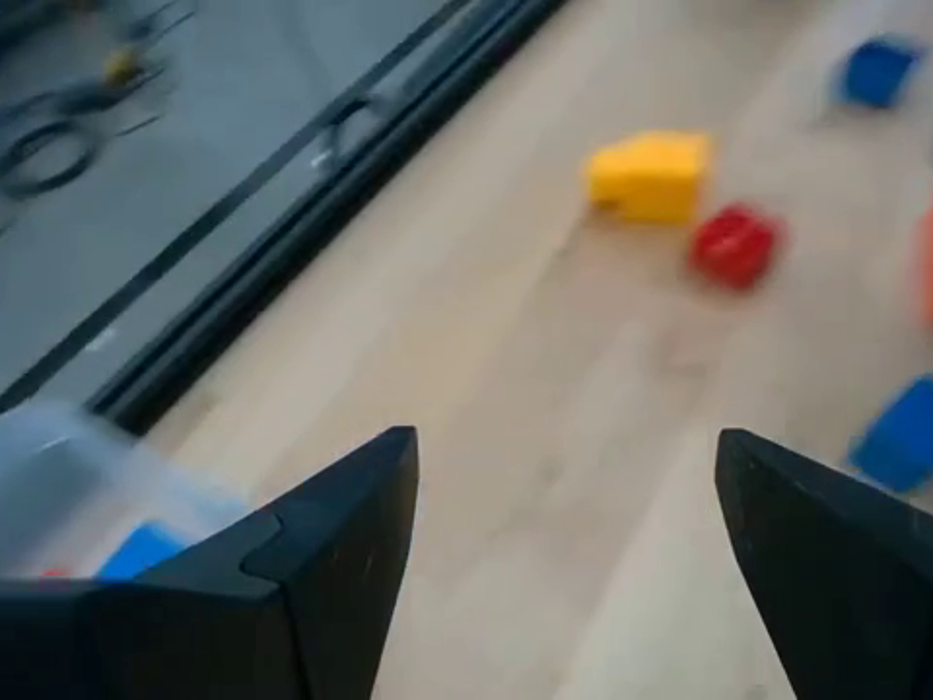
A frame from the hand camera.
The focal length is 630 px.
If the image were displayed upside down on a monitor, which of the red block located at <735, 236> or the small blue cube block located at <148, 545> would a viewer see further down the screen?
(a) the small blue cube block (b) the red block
(b) the red block
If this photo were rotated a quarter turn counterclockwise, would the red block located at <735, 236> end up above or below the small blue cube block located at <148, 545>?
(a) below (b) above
(b) above
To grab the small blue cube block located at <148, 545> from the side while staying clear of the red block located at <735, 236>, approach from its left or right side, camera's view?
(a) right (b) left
(b) left
